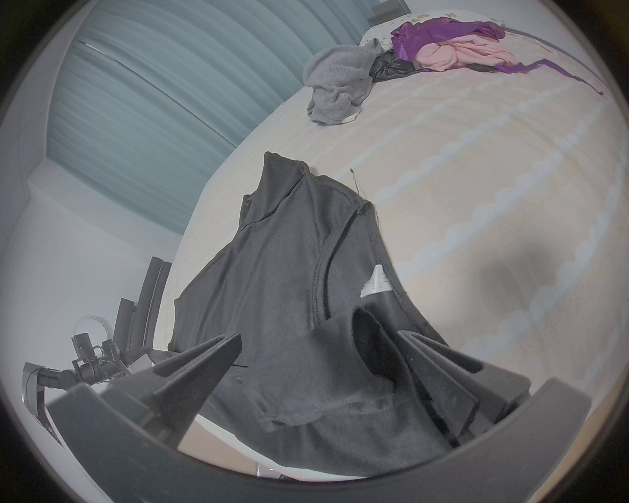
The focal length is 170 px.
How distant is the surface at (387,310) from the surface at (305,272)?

Approximately 90 mm.

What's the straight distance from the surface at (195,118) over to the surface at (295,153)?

Approximately 1499 mm.

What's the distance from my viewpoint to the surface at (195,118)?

Approximately 1015 mm.

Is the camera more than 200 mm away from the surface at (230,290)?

Yes.

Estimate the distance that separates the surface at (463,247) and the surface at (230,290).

Approximately 298 mm.

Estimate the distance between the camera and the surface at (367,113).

Approximately 240 mm.

